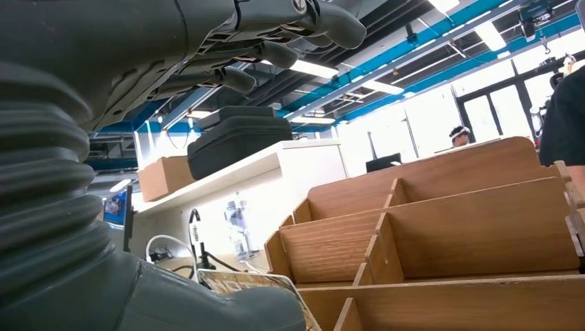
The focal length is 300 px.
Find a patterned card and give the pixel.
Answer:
(243, 280)

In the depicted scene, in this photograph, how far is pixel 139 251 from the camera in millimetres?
1348
